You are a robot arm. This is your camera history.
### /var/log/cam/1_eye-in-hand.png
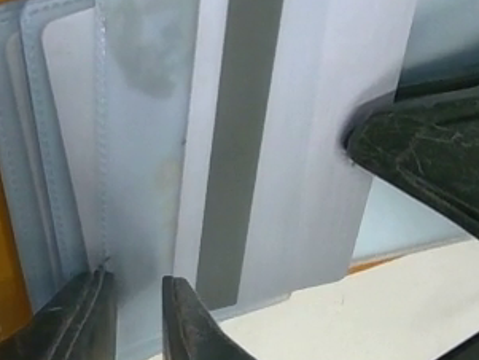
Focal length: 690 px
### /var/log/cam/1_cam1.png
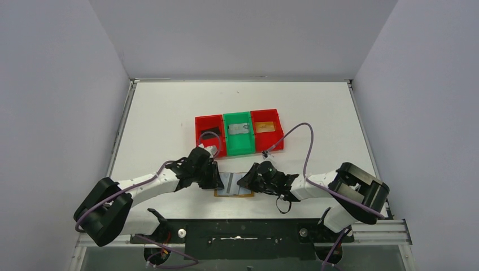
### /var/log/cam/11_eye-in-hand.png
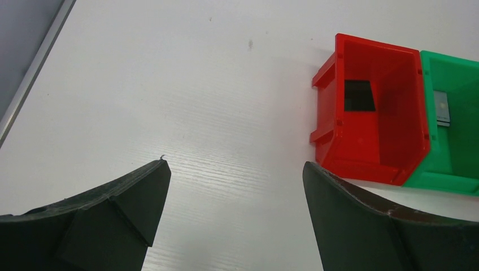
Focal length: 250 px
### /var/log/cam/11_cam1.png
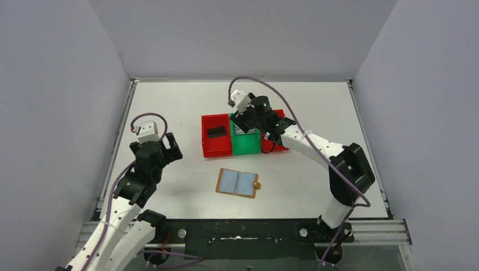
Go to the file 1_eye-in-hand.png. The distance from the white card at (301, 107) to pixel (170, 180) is 35 millimetres.
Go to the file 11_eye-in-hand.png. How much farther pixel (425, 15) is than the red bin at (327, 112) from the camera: 134 millimetres.
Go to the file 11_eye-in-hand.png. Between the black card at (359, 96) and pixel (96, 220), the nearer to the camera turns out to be pixel (96, 220).
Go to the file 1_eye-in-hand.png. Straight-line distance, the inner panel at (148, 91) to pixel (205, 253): 46 millimetres.
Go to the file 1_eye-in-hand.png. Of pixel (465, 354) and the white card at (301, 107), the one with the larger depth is pixel (465, 354).
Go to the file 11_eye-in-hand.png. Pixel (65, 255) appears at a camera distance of 65 millimetres.
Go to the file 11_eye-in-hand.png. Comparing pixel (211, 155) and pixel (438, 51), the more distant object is pixel (438, 51).
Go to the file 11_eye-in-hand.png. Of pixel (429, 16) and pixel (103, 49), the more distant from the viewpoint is pixel (429, 16).
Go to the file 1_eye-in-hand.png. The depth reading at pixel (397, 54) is 168 millimetres.
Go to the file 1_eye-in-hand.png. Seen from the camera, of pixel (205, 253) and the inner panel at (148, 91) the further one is pixel (205, 253).
